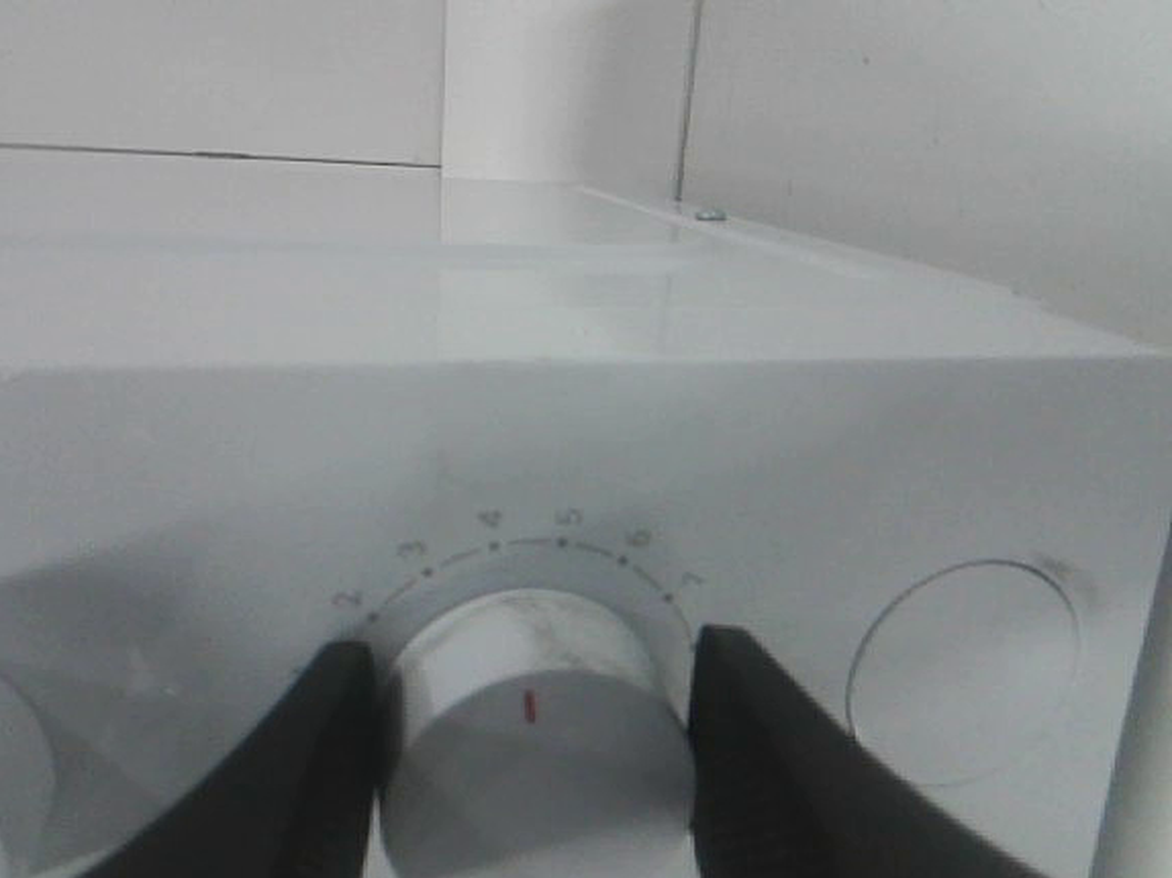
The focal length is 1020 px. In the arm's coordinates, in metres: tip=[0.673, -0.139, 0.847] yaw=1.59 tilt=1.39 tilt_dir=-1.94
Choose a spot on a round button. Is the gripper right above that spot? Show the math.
Round button: at (960, 674)
Where the gripper would land: (521, 717)
Error right in the picture ≈ 0.002 m
Error up in the picture ≈ 0.004 m
Picture right, in the arm's axes = (cos(yaw), sin(yaw)) = (cos(1.59), sin(1.59)) = (-0.019, 1.000)
Picture up, in the arm's axes = (-sin(yaw), cos(yaw)) = (-1.000, -0.019)
Move = error right · picture right + error up · picture up = 0.002 · (-0.019, 1.000) + 0.004 · (-1.000, -0.019) = (-0.004, 0.002) m
New position = tip + move = (0.673, -0.139) + (-0.004, 0.002) = (0.669, -0.137) m
Distance to move = √((-0.004)² + 0.002²) = 0.004 m
Lined up (within 0.02 m)? 0.004 < 0.02, so yes
